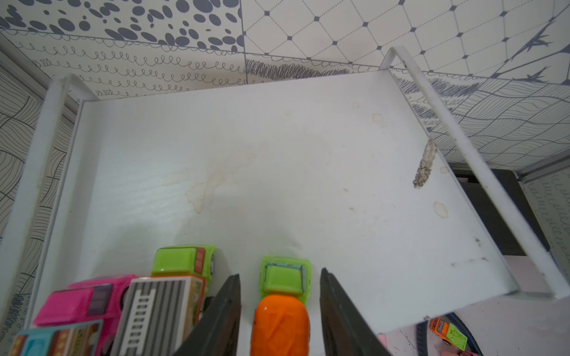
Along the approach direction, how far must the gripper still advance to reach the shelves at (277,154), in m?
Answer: ~0.087 m
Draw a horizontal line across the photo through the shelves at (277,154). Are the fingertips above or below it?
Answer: below
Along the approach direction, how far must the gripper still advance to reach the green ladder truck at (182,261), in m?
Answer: ~0.007 m
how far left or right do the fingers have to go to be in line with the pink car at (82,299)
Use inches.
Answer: left by 3.5 in
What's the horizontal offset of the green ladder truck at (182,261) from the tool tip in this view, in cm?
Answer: left by 4.9 cm
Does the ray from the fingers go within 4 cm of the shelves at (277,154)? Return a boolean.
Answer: true
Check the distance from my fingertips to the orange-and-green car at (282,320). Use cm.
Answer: ~1.5 cm
